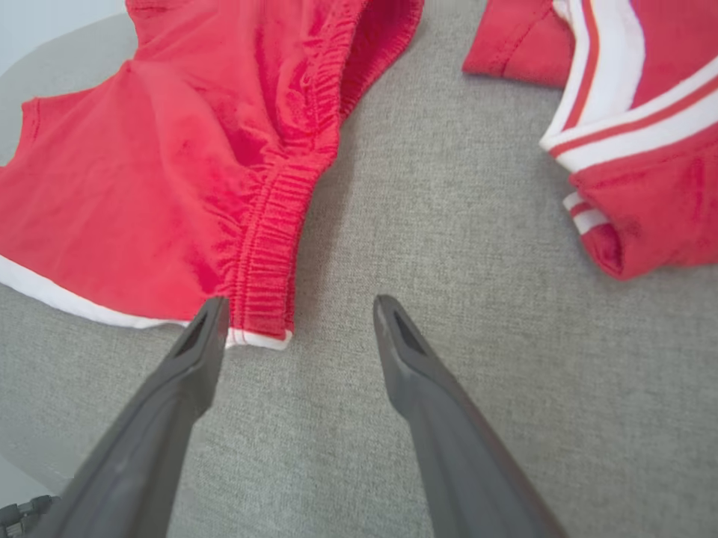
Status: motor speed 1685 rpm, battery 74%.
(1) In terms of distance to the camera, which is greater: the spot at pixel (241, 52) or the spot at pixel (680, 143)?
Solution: the spot at pixel (241, 52)
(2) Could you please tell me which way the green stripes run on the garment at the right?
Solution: The stripes on that garment are actually white, not green, and they run diagonally.
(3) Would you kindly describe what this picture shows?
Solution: Two dark gripper fingers reach over a grey fabric-like surface with a red, white-edged garment on the left and red fabric with white stripes on the right.
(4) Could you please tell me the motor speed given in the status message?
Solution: 1685 rpm
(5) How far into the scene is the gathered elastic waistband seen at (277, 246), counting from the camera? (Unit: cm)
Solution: 13.9 cm
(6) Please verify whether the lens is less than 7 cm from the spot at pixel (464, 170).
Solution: no
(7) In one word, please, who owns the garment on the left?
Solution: Unknown
